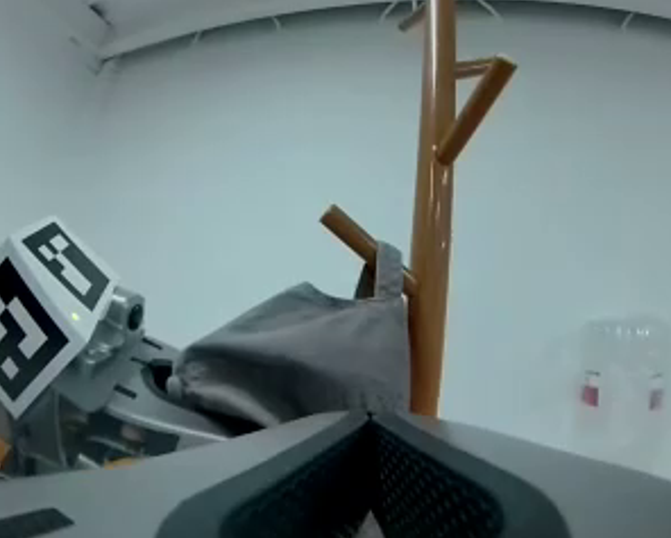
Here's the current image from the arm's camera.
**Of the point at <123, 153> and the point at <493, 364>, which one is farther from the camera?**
The point at <123, 153>

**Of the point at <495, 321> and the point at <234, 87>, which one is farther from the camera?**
The point at <234, 87>

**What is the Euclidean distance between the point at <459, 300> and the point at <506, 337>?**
7.4 inches

